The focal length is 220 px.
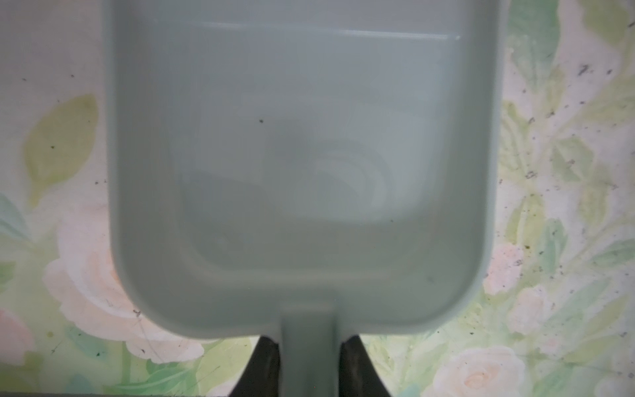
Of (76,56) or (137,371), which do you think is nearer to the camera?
(76,56)

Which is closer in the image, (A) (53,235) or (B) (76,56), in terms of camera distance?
(B) (76,56)

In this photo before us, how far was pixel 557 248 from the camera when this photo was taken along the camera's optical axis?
6.24 inches

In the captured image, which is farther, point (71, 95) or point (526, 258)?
point (526, 258)

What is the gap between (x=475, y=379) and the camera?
0.191m

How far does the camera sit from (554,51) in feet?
0.395

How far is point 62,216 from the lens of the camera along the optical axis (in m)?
0.122

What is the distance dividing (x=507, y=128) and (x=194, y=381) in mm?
261

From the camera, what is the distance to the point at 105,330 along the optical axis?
145mm

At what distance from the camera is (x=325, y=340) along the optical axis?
0.072m

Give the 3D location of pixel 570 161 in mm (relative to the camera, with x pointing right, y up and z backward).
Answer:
(164, 17, -140)

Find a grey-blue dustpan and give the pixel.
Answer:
(302,172)

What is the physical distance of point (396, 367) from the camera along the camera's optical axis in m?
0.178

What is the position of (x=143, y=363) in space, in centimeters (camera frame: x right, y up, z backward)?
(-11.5, -11.2, -15.5)

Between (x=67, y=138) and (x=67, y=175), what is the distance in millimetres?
19

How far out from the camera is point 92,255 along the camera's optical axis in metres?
0.130

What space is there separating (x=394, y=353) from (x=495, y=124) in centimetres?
16.5

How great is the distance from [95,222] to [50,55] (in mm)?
78
